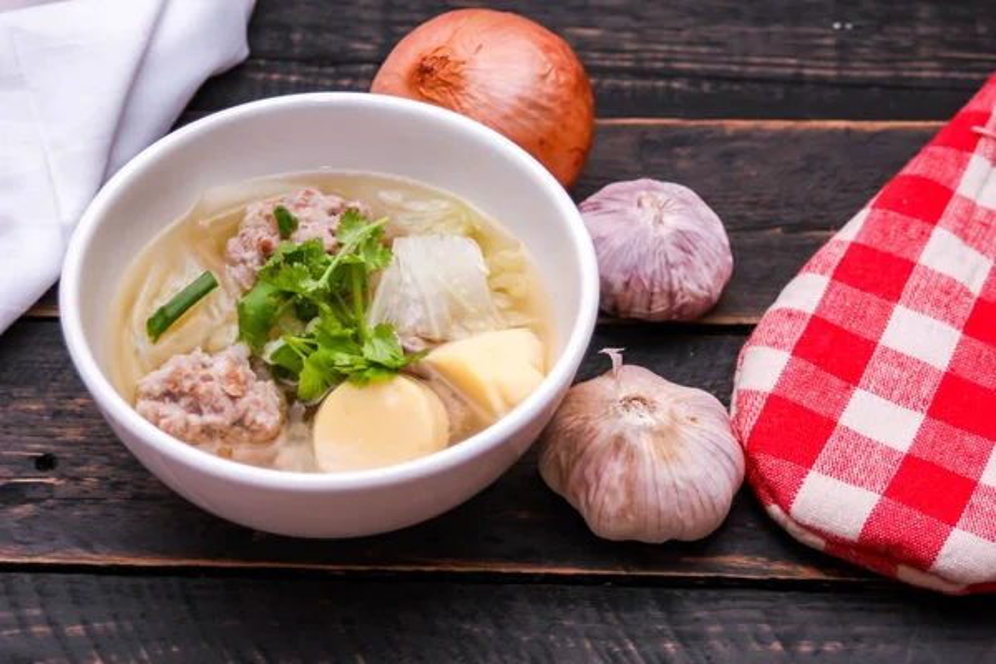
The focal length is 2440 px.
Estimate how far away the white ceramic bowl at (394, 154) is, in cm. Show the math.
Edge pixels: (60, 312), (598, 312)
Real size: about 14.7 cm
Size in the image = 598 - 60 = 538 px
Depth = focal length * real size / size in the image = 2440 * 14.7 / 538 = 66.7 cm
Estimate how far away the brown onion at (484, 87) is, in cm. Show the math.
Edge pixels: (396, 43), (592, 141)
Real size: about 6.6 cm
Size in the image = sqrt((592 - 396)^2 + (141 - 43)^2) = 219 px
Depth = focal length * real size / size in the image = 2440 * 6.6 / 219 = 73.5 cm
